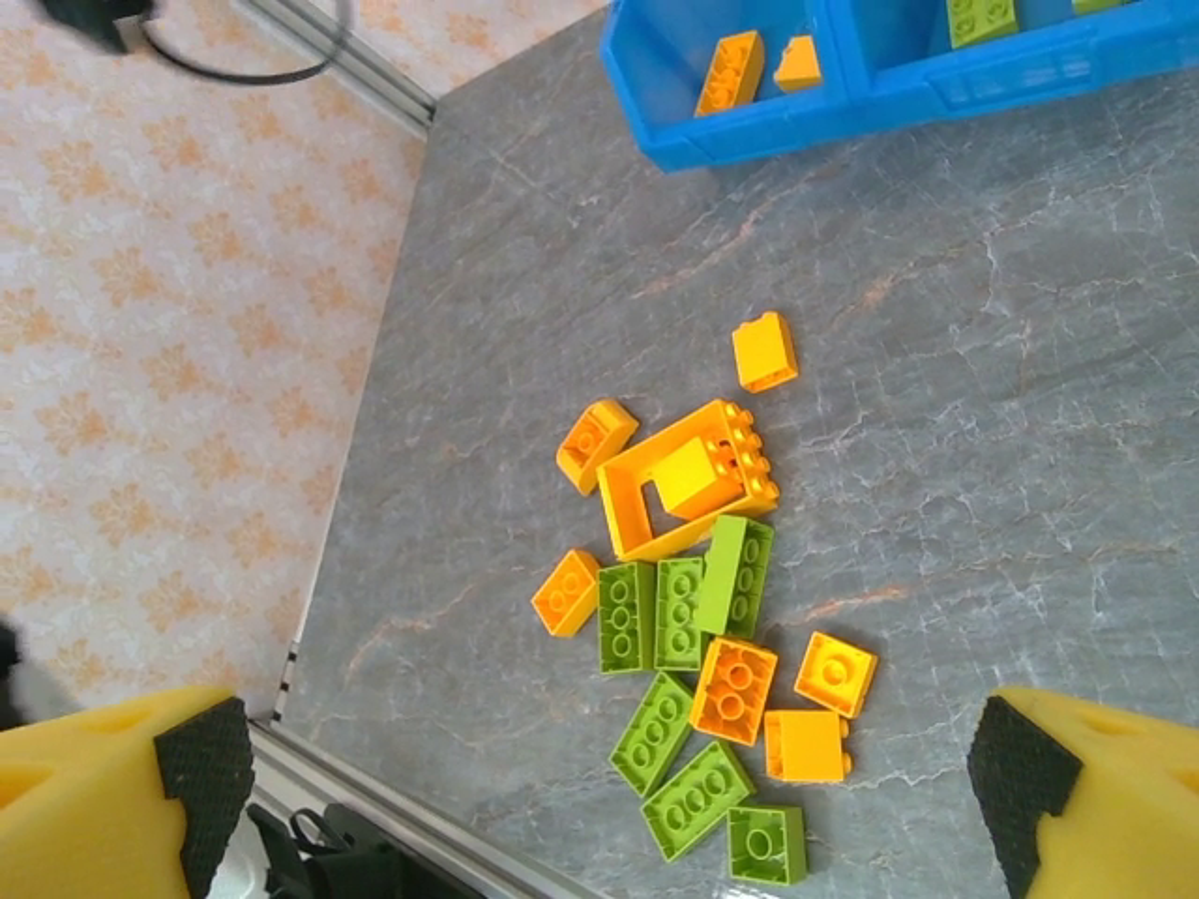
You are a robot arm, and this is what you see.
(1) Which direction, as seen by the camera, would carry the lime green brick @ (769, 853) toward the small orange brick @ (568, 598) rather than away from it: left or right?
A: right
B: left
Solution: B: left
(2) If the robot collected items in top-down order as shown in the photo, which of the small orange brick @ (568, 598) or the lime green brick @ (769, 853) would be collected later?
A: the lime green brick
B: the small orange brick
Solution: A: the lime green brick
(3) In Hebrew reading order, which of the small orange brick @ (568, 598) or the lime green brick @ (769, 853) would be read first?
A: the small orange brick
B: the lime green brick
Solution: B: the lime green brick
